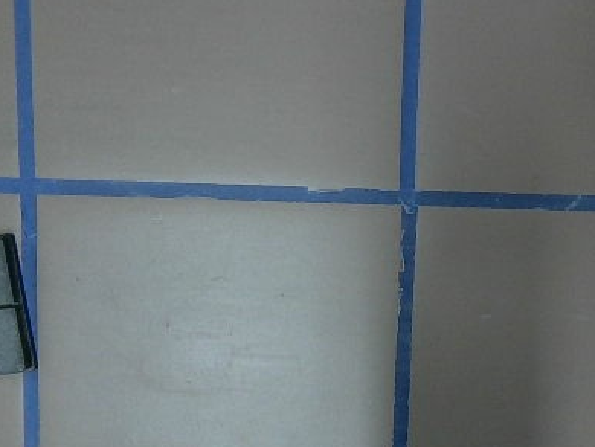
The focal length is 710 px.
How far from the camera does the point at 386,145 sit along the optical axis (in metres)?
0.438

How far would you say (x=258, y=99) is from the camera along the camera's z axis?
445 millimetres

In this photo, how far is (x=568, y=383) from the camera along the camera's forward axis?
1.435ft

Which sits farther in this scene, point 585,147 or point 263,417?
point 263,417

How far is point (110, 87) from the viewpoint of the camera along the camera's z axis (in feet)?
1.488

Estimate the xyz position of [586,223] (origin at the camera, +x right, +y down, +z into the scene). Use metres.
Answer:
(0.180, 0.000, 0.429)

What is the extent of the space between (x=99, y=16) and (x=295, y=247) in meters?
0.185

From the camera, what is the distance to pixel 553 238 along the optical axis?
1.417ft

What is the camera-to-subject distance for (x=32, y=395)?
47.3 centimetres

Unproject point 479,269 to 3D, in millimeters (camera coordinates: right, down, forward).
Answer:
(115, 29, 438)

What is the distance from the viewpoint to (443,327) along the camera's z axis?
0.443m

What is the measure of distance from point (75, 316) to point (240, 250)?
11.5 cm

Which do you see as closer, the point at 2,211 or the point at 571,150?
the point at 571,150

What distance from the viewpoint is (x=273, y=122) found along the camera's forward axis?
44.5cm

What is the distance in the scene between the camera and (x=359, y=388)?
0.451 metres

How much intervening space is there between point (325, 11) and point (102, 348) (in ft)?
0.838

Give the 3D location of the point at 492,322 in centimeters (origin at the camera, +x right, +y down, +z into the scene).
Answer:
(12.4, 6.3, 44.0)

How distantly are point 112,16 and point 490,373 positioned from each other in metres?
0.324

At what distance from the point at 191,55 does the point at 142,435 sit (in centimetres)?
24.5

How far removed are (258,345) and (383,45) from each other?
0.204 metres

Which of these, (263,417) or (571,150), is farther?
(263,417)
